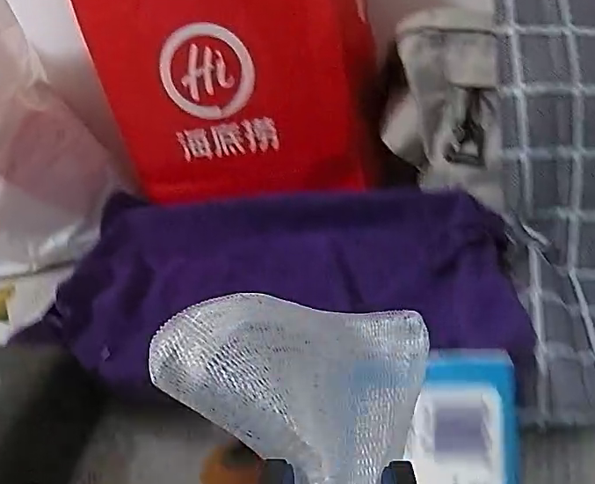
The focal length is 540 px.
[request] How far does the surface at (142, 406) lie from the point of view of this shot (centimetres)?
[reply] 34.9 centimetres
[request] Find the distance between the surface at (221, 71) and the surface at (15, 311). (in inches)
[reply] 12.1 inches
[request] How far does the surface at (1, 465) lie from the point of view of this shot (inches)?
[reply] 10.0 inches
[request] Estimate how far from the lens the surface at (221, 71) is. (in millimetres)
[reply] 437 millimetres
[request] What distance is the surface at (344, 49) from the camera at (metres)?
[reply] 0.416 metres
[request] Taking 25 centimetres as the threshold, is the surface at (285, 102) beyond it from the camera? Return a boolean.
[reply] true
